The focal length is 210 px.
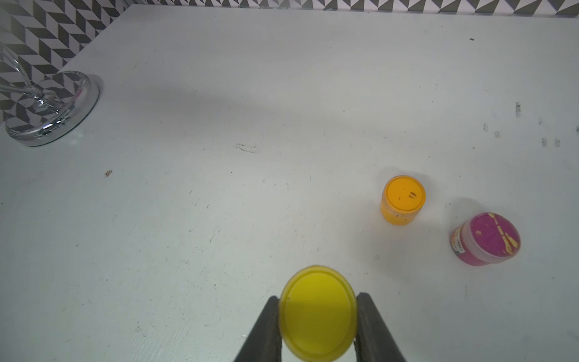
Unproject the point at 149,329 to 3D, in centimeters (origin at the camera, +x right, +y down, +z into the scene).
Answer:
(-13.3, 13.3, 20.8)

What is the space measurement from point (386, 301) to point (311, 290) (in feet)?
0.40

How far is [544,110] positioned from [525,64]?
7.9 centimetres

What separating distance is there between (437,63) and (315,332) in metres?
0.36

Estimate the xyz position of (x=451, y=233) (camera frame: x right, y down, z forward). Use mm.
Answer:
(153, 46, 186)

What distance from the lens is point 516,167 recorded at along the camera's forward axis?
202 mm

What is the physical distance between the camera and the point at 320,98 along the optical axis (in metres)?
0.30

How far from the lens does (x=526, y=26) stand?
11.22 inches

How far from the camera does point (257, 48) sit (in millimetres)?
393

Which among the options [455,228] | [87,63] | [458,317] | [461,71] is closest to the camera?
[458,317]

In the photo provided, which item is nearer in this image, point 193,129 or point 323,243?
point 323,243

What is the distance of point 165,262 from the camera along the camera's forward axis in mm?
236

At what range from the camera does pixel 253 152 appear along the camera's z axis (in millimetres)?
280

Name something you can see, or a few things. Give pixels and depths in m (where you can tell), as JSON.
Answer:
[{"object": "orange jar", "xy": [402, 204], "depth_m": 0.175}, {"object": "chrome stand", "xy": [51, 114]}, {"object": "white table", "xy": [217, 202], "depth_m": 0.256}, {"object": "magenta jar", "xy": [484, 238], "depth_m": 0.148}]

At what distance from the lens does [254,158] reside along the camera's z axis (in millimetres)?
275

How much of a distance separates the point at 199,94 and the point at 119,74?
0.21 meters

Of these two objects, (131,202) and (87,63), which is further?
(87,63)

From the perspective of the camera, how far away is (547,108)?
225mm
